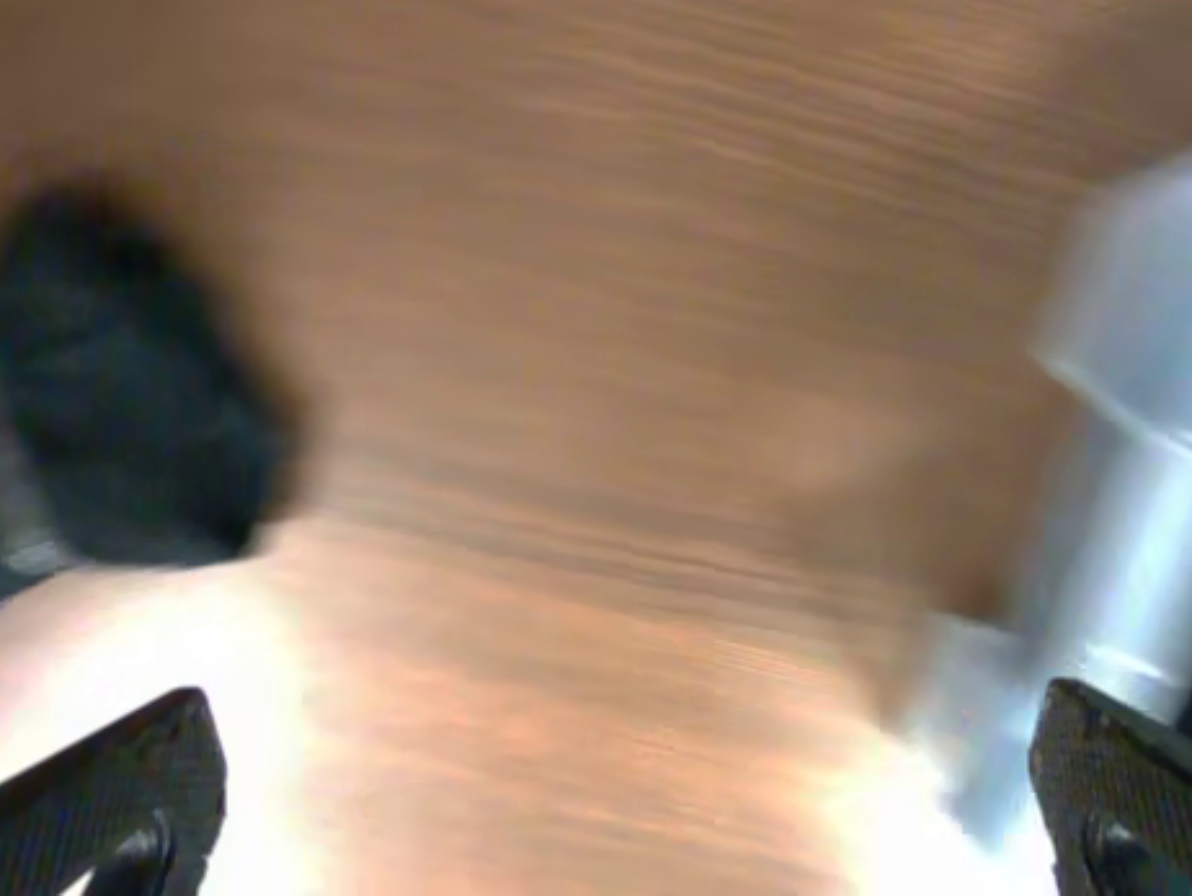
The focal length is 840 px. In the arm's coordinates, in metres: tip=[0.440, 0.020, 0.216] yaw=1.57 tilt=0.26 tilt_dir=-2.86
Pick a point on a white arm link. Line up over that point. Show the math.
White arm link: at (1190, 484)
Spot straight below the gripper: (677, 400)
Gap right in the picture ≈ 0.191 m
Gap up in the picture ≈ -0.027 m
Picture right, in the arm's axes = (cos(yaw), sin(yaw)) = (cos(1.57), sin(1.57)) = (0.001, 1.000)
Picture up, in the arm's axes = (-sin(yaw), cos(yaw)) = (-1.000, 0.001)
Move = gap right × picture right + gap up × picture up = 0.191 × (0.001, 1.000) + (-0.027) × (-1.000, 0.001) = (0.027, 0.191) m
Goal = tip + move = (0.440, 0.020) + (0.027, 0.191) = (0.467, 0.211) m
Distance to move = √(0.027² + 0.191²) = 0.193 m
Already lined up (within 0.02 m)? 0.193 ≥ 0.02, so no
